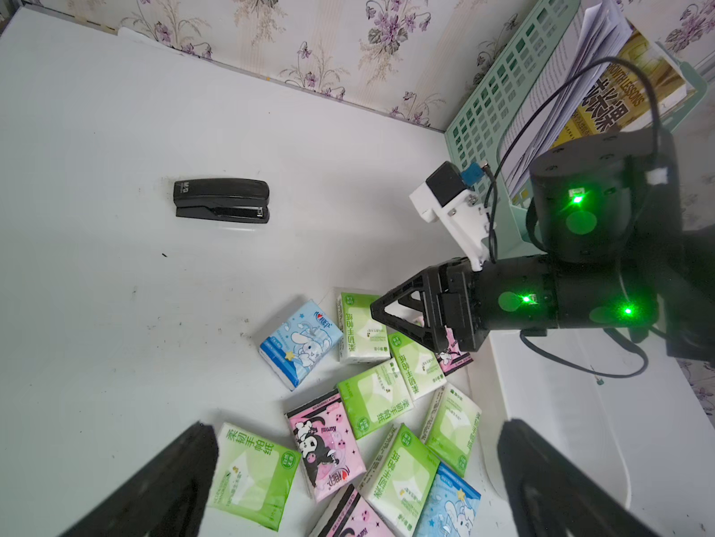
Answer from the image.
dist the point at x=459, y=276 to the point at x=621, y=215 (centimetres) = 10
lens-to-point at x=157, y=389 distance (centimetres) = 27
the point at x=63, y=440 depth estimate (centimetres) = 24
less depth (the point at x=241, y=195 vs the point at x=712, y=155) = point at x=241, y=195
the point at x=63, y=440 to the point at x=177, y=424 straight line (centimetres) = 8
camera depth of the point at x=459, y=276 (centimetres) = 23
the point at x=177, y=424 depth from viewpoint (centimetres) = 27
